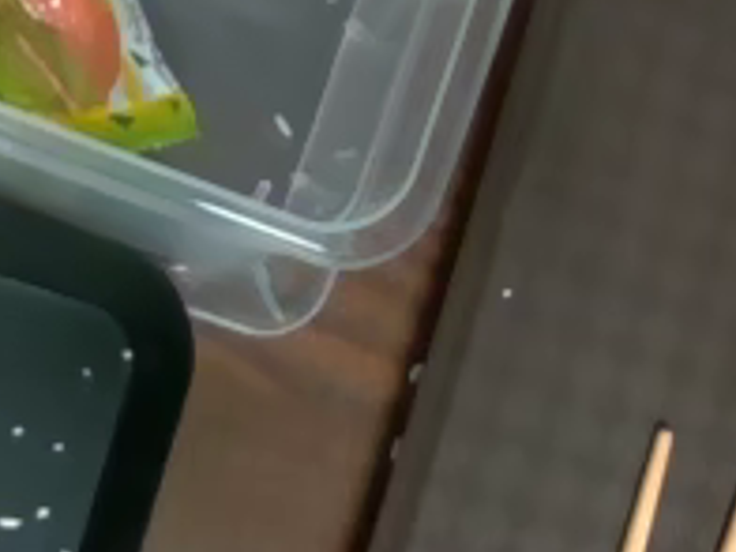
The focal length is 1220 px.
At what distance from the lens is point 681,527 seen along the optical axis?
0.36 meters

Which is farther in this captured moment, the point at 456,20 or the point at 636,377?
the point at 636,377

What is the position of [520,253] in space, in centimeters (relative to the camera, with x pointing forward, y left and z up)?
(35.3, -4.3, 0.6)

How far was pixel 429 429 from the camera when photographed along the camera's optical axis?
0.34m

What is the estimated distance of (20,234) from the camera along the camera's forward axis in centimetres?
30.4

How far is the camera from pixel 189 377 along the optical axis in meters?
0.31

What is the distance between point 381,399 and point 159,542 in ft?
0.23

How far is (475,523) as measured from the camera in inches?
13.29

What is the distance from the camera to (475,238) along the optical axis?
35.0 centimetres

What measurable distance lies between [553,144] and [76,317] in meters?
0.15

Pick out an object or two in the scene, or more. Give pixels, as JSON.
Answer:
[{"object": "clear tub", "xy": [362, 170]}]

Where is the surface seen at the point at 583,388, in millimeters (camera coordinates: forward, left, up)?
(353, -61, -33)

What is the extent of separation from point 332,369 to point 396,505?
0.04m

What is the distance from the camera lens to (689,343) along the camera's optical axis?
0.36 meters

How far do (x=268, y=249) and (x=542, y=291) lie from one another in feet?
0.45

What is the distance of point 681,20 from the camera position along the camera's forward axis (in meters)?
0.38
